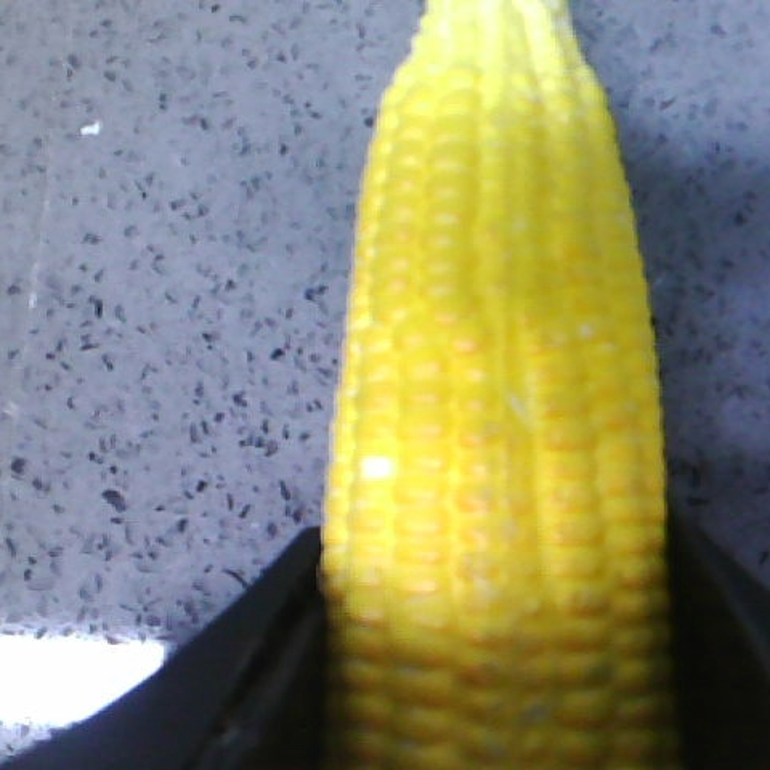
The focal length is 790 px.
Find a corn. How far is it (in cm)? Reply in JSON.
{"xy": [494, 530], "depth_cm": 8.7}
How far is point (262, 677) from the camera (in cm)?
7.6
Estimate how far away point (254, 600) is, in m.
0.087
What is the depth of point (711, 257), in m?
0.147
